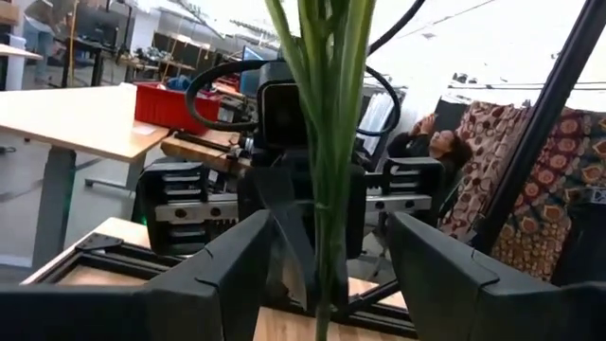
- distance camera the stems at x=326, y=142
- ~9 centimeters.
- What's the distance to the spot at pixel x=578, y=170 from the camera position?
- ~210 centimeters.
- i need the depth for the spot at pixel x=506, y=187
- ~57 centimeters.
- Estimate how far from the lens the spot at pixel x=115, y=182 is.
- ~270 centimeters.
- Distance of the spot at pixel x=351, y=316 from the lens?
- ~62 centimeters.
- How long would a straight line from the stems at x=326, y=142 to the spot at pixel x=532, y=228 be?
- ~283 centimeters.
